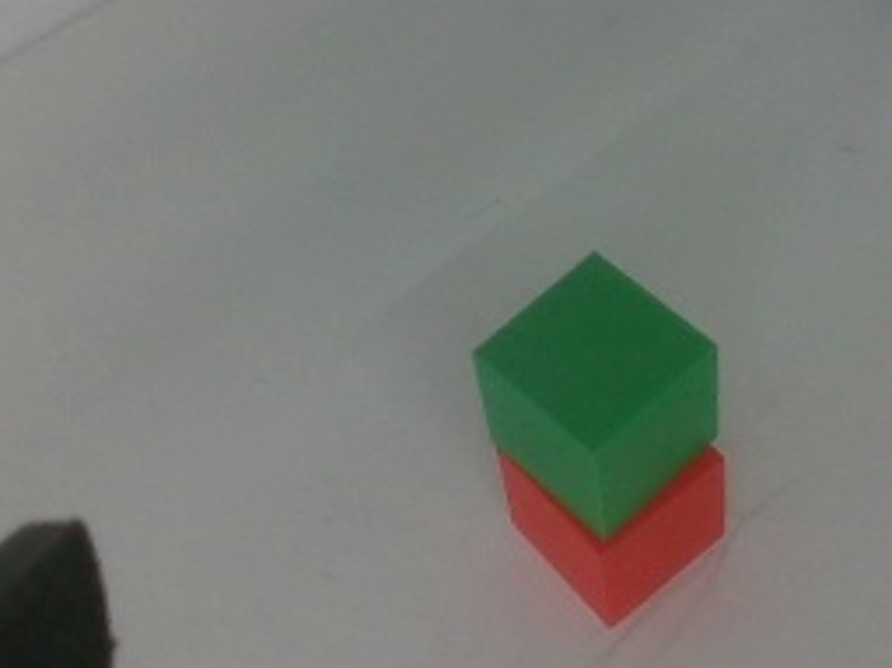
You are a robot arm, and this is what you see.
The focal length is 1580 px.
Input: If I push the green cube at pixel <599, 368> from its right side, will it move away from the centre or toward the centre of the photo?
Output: Toward the centre
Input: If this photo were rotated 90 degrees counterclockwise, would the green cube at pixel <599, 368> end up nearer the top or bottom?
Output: Top
